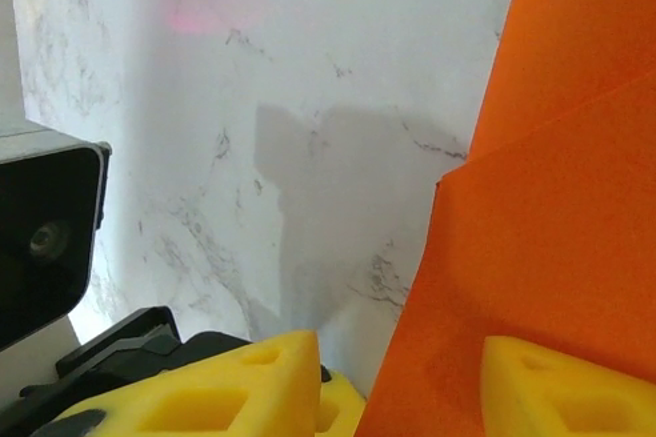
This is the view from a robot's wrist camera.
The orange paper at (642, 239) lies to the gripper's right.
